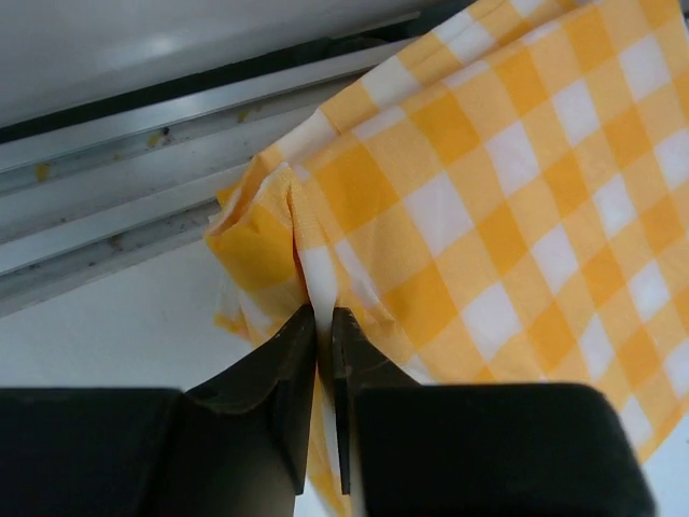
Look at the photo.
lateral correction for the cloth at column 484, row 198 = right
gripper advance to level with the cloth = 5.2cm
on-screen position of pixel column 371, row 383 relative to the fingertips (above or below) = below
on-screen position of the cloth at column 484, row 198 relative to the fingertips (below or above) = above
